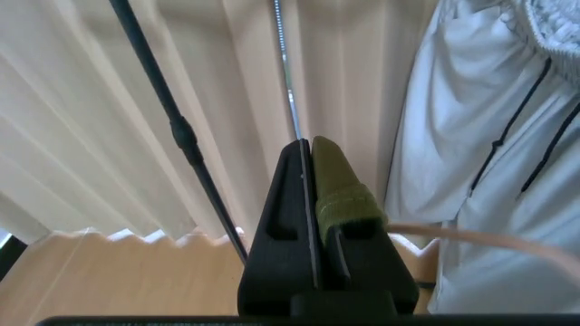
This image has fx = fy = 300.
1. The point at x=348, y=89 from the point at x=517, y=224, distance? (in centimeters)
approx. 42.0 centimeters
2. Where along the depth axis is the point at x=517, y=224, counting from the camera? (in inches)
approx. 16.2 inches
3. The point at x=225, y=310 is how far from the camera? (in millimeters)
approx. 1098 millimeters
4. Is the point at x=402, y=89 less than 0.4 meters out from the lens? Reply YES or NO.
NO
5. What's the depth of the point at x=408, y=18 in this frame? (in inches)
approx. 20.8 inches
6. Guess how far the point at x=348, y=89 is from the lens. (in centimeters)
approx. 68.5 centimeters
